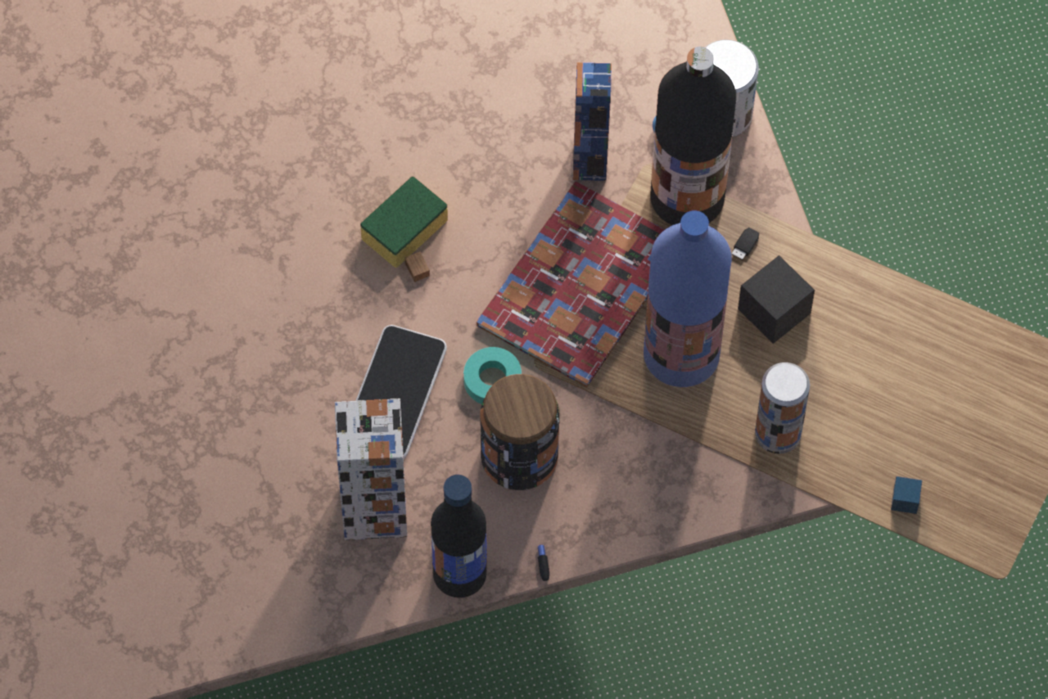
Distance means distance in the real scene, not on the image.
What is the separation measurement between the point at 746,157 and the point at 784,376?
38.1 cm

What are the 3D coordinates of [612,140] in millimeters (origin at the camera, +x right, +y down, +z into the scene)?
(104, -247, 4311)

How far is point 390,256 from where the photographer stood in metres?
4.214

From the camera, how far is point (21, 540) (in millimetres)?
4076

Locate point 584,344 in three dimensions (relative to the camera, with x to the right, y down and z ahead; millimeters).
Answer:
(69, -6, 4175)

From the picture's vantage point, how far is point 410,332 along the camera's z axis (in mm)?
4186

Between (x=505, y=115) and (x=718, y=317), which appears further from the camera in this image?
(x=505, y=115)

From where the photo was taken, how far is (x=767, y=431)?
408.1 cm

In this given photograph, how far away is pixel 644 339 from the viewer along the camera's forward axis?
163.33 inches

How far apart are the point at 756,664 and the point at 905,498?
0.954 metres

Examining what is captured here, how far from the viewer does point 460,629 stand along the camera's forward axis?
5001 mm

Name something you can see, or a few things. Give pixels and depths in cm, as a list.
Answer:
- sponge (404, 221): 421.7 cm
- plug (543, 563): 405.5 cm

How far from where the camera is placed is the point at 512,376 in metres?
4.022

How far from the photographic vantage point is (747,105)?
426.0cm

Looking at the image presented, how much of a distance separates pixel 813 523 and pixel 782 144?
1.993 feet

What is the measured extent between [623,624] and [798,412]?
1033 millimetres
